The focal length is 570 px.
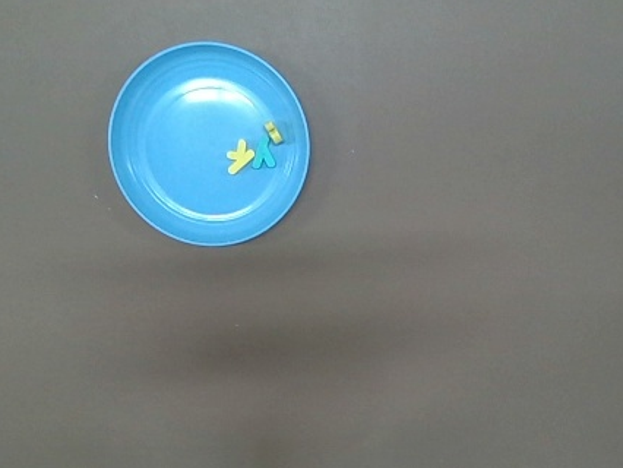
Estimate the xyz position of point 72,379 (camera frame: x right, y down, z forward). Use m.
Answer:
(-0.274, 0.167, 0.634)

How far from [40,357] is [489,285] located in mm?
512

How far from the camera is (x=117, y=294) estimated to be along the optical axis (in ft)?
2.022

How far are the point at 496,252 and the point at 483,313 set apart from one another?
72 mm

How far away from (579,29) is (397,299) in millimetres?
331

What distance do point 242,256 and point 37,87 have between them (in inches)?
10.46

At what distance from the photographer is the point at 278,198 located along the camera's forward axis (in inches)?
23.29

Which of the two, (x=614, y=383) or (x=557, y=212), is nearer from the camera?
(x=557, y=212)

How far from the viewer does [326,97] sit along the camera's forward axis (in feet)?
1.919

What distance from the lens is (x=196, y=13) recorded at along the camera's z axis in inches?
22.19

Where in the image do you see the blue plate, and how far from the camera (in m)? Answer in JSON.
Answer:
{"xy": [168, 165], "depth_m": 0.585}

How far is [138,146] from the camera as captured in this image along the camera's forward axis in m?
0.578

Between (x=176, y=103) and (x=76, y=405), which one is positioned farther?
(x=76, y=405)

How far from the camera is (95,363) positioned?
2.070 ft

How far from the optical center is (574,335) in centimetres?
65.0

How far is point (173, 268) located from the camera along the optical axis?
2.012 ft

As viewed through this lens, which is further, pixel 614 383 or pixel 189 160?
pixel 614 383

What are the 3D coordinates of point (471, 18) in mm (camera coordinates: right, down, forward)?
(158, -213, 576)
